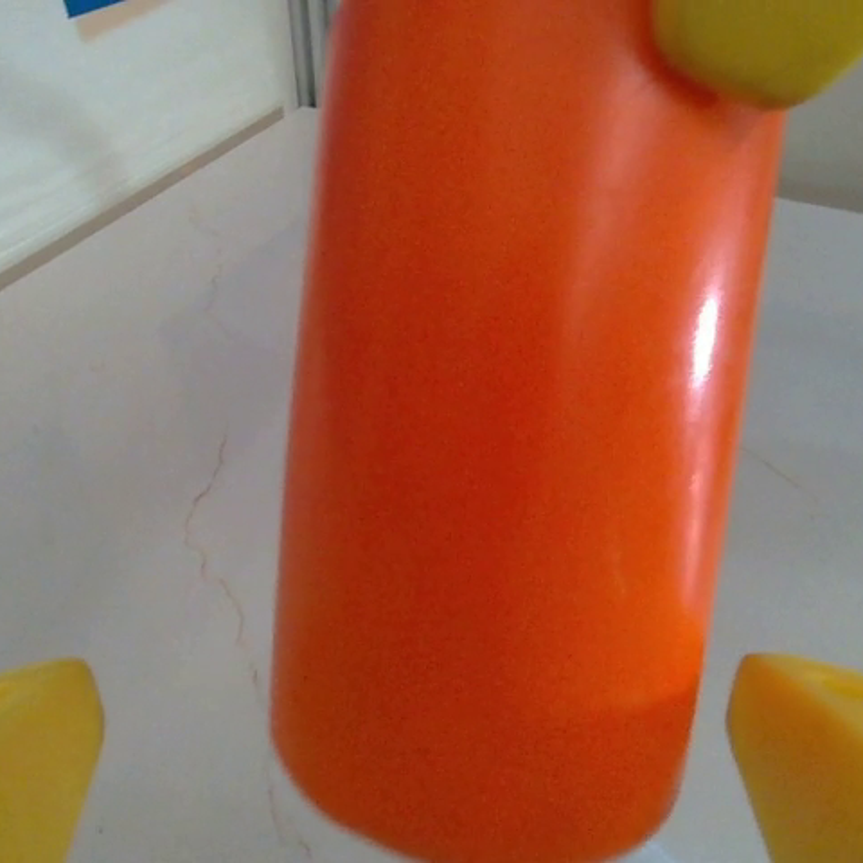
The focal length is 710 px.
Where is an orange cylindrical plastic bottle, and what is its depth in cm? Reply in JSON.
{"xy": [542, 214], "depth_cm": 6.4}
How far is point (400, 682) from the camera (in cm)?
7.3
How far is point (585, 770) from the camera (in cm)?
7.4
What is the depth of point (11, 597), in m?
0.290
